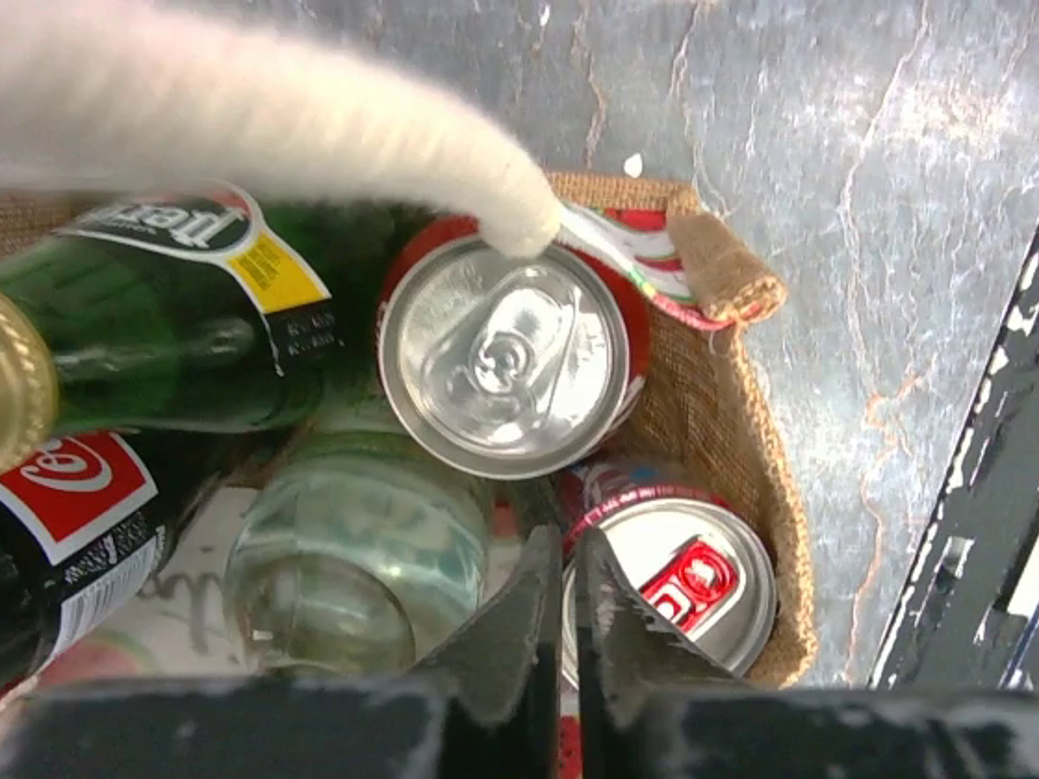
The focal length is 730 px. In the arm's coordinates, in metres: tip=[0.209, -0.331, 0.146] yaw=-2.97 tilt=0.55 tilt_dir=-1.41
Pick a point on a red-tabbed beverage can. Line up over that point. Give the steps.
Red-tabbed beverage can: at (700, 564)
Spot straight below the gripper: (569, 496)
Error right in the picture ≈ 0.028 m
Error up in the picture ≈ -0.008 m
Picture right, in the arm's axes = (cos(yaw), sin(yaw)) = (cos(-2.97), sin(-2.97)) = (-0.985, -0.171)
Picture up, in the arm's axes = (-sin(yaw), cos(yaw)) = (0.171, -0.985)
Move = error right × picture right + error up × picture up = 0.028 × (-0.985, -0.171) + (-0.008) × (0.171, -0.985) = (-0.029, 0.003) m
New position = tip + move = (0.209, -0.331) + (-0.029, 0.003) = (0.180, -0.328) m
Length of the move = √((-0.029)² + 0.003²) = 0.029 m
Lined up already (within 0.02 m)? 0.029 ≥ 0.02, so no
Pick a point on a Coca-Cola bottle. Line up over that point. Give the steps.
Coca-Cola bottle: at (89, 518)
Spot straight below the gripper: (569, 496)
Error right in the picture ≈ -0.097 m
Error up in the picture ≈ 0.006 m, after correcting for the viewing angle (in raw pixels, the point is below the landing spot)
Picture right, in the arm's axes = (cos(yaw), sin(yaw)) = (cos(-2.97), sin(-2.97)) = (-0.985, -0.171)
Picture up, in the arm's axes = (-sin(yaw), cos(yaw)) = (0.171, -0.985)
Move = error right × picture right + error up × picture up = -0.097 × (-0.985, -0.171) + 0.006 × (0.171, -0.985) = (0.097, 0.011) m
New position = tip + move = (0.209, -0.331) + (0.097, 0.011) = (0.306, -0.320) m
Length of the move = √(0.097² + 0.011²) = 0.098 m
Lined up already (within 0.02 m)? 0.098 ≥ 0.02, so no
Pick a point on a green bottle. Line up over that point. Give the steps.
Green bottle: at (205, 310)
Spot straight below the gripper: (569, 496)
Error right in the picture ≈ -0.065 m
Error up in the picture ≈ 0.048 m
Picture right, in the arm's axes = (cos(yaw), sin(yaw)) = (cos(-2.97), sin(-2.97)) = (-0.985, -0.171)
Picture up, in the arm's axes = (-sin(yaw), cos(yaw)) = (0.171, -0.985)
Move = error right × picture right + error up × picture up = -0.065 × (-0.985, -0.171) + 0.048 × (0.171, -0.985) = (0.072, -0.036) m
New position = tip + move = (0.209, -0.331) + (0.072, -0.036) = (0.281, -0.367) m
Length of the move = √(0.072² + (-0.036)²) = 0.080 m
Lined up already (within 0.02 m)? 0.080 ≥ 0.02, so no
